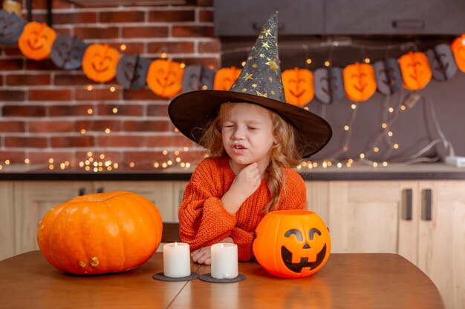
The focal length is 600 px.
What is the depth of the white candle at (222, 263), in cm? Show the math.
Opposite edges: (224, 242), (224, 278)
True size: about 7.1 cm
Apparent size = 278 - 242 = 36 px
Distance from the camera = focal length * true size / apparent size = 600 * 7.1 / 36 = 118.3 cm
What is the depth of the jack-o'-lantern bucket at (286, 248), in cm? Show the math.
Opposite edges: (252, 244), (331, 244)
True size: about 15.8 cm
Apparent size = 331 - 252 = 79 px
Distance from the camera = focal length * true size / apparent size = 600 * 15.8 / 79 = 120.0 cm
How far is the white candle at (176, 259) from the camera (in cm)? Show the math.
Opposite edges: (176, 242), (176, 277)
True size: about 7.0 cm
Apparent size = 277 - 242 = 35 px
Distance from the camera = focal length * true size / apparent size = 600 * 7.0 / 35 = 120.0 cm
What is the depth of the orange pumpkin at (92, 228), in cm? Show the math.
Opposite edges: (36, 240), (162, 227)
True size: about 25.5 cm
Apparent size = sqrt((162 - 36)^2 + (240 - 227)^2) = 127 px
Distance from the camera = focal length * true size / apparent size = 600 * 25.5 / 127 = 120.5 cm
